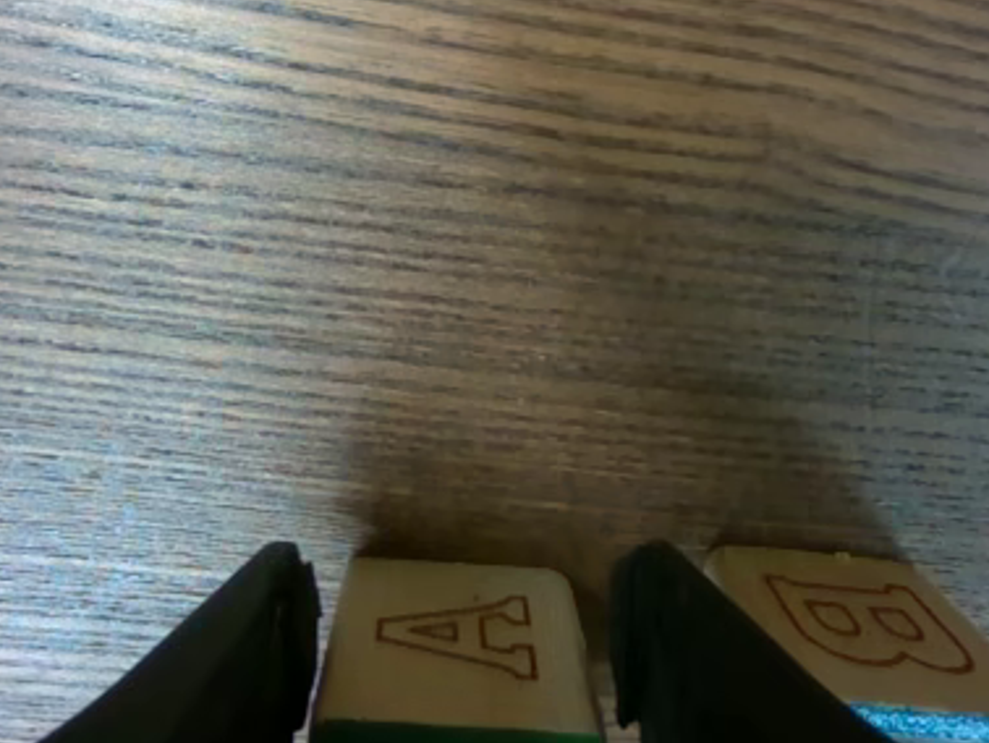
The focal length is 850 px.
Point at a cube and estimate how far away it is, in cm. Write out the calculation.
Position in the image: (453, 665)
Edges: (328, 655), (584, 655)
Size in pixels = 584 - 328 = 256 px
Actual size ≈ 2.8 cm
Depth = focal length · actual size / size in pixels = 850 · 2.8 / 256 = 9.3 cm
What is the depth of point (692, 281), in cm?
10.4
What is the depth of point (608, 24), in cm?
9.8
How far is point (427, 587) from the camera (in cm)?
10.3
